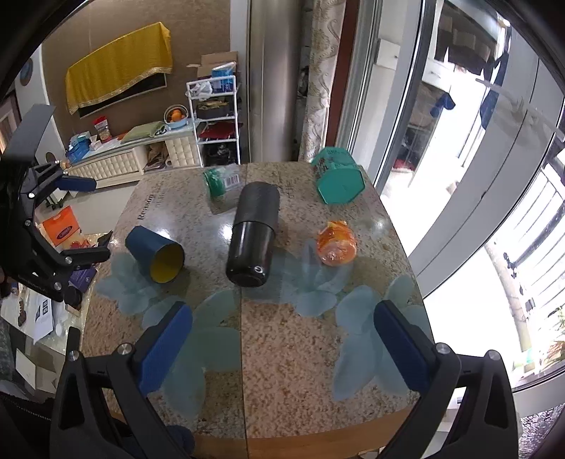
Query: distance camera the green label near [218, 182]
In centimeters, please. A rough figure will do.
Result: Close to 43 cm.
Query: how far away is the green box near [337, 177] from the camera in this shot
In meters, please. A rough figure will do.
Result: Maybe 0.41 m.
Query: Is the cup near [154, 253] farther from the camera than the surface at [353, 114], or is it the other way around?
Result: That's the surface at [353, 114].
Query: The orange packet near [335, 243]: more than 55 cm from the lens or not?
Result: no
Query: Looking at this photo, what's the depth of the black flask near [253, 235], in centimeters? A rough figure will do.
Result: The depth is 32 cm.
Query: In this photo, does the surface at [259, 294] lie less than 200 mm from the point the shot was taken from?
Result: no
